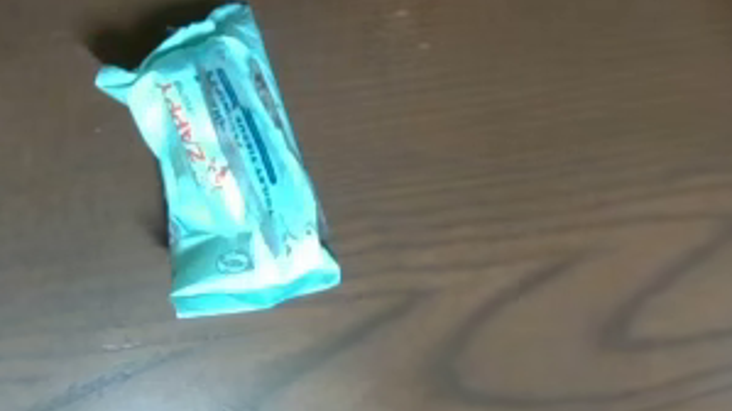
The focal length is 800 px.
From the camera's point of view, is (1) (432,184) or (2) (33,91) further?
(1) (432,184)

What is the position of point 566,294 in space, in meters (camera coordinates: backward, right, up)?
(-0.408, 0.100, -0.046)

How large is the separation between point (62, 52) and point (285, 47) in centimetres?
9.4

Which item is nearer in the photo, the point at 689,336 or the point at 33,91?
the point at 33,91

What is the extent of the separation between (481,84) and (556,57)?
43 mm

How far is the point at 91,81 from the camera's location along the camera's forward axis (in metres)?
0.326

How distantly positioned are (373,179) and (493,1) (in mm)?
102

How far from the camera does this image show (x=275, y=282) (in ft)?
1.053

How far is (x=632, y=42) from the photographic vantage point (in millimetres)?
417

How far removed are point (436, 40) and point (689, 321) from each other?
0.668ft

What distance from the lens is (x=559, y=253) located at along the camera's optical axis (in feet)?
1.331

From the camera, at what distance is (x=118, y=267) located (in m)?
0.331

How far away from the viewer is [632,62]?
1.368 feet

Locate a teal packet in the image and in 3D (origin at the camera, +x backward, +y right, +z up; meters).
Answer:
(219, 162), at (-0.303, -0.057, 0.016)

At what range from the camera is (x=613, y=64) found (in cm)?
41.3

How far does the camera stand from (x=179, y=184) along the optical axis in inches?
12.05

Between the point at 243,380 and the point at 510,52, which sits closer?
the point at 243,380

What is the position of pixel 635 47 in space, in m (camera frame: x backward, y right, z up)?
(-0.417, 0.132, 0.077)
